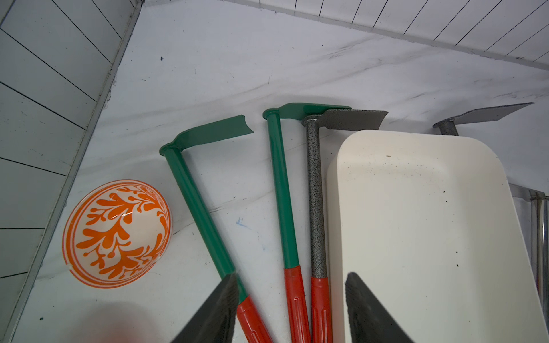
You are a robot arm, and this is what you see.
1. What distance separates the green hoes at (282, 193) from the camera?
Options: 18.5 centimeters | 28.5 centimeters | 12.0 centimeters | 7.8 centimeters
28.5 centimeters
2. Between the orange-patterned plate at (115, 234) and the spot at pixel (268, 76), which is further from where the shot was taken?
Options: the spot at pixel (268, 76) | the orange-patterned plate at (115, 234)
the spot at pixel (268, 76)
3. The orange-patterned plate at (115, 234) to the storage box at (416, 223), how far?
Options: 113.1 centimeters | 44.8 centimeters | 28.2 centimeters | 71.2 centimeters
44.8 centimeters
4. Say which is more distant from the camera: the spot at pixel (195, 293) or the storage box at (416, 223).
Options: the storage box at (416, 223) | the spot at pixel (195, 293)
the storage box at (416, 223)
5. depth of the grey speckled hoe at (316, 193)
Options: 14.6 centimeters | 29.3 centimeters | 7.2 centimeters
29.3 centimeters
